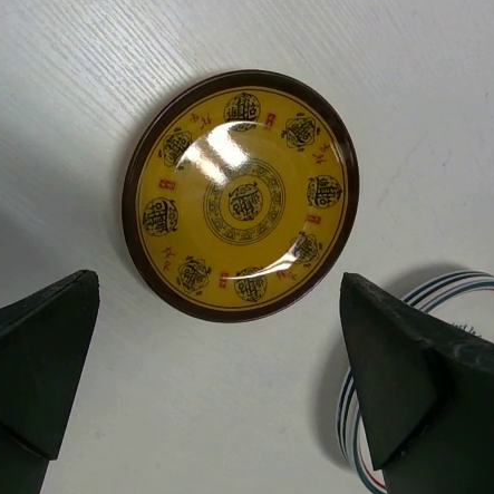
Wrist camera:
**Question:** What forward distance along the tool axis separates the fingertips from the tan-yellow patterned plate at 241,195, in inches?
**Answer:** 4.1 inches

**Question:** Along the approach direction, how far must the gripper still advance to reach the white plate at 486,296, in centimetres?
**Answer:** 9.5 centimetres

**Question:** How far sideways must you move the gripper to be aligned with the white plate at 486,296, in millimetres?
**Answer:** right: 201 millimetres

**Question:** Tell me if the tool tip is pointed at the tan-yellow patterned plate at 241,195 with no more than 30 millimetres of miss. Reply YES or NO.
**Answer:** NO

